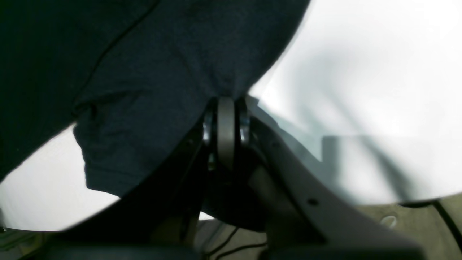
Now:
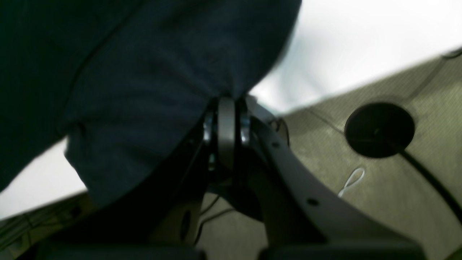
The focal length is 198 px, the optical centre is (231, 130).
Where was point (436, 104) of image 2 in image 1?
out of view
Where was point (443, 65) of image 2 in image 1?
out of view
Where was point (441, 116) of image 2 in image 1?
out of view
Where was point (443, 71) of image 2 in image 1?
out of view
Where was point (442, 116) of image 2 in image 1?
out of view
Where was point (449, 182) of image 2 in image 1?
out of view
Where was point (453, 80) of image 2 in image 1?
out of view
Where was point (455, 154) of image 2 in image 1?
out of view
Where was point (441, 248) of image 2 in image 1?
out of view
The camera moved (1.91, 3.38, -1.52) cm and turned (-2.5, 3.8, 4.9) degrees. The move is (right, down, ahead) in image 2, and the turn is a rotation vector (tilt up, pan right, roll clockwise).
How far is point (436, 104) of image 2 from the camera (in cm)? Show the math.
Match in image 1: out of view, so can't triangulate
Estimated depth ≈ 66.5 cm
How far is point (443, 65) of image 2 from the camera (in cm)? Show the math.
Match in image 1: out of view, so can't triangulate
Estimated depth ≈ 62.9 cm
